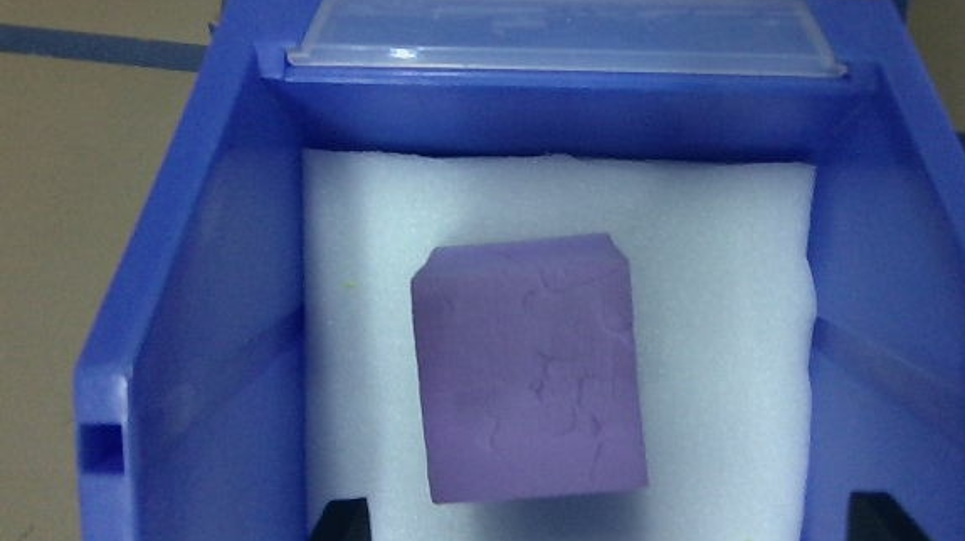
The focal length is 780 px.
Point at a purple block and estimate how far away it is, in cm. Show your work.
Position in the image: (525, 341)
Edge pixels: (421, 378), (634, 360)
Size in pixels = sqrt((634 - 421)**2 + (378 - 360)**2) = 214 px
Physical size ~ 5.4 cm
Depth = focal length * physical size / size in pixels = 780 * 5.4 / 214 = 19.7 cm
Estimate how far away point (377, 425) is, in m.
0.252
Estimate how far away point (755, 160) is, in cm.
25.2
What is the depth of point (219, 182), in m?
0.189
